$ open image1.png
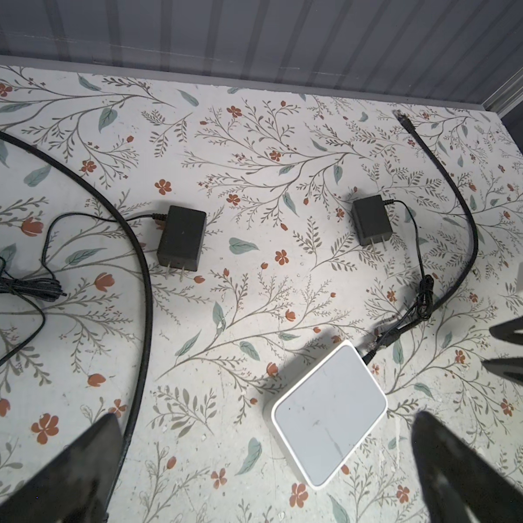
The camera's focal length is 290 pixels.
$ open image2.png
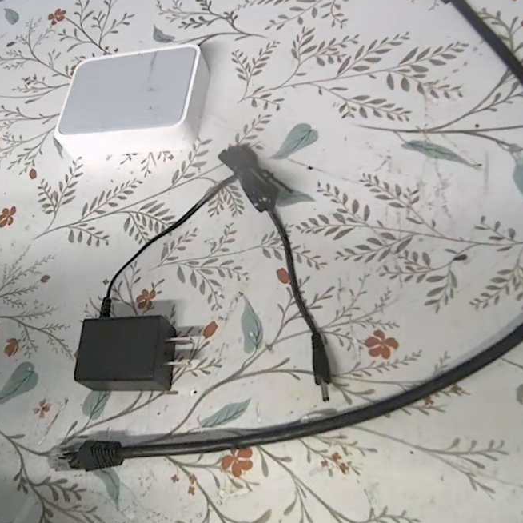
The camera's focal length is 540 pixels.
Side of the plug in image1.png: right.
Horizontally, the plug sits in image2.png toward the left.
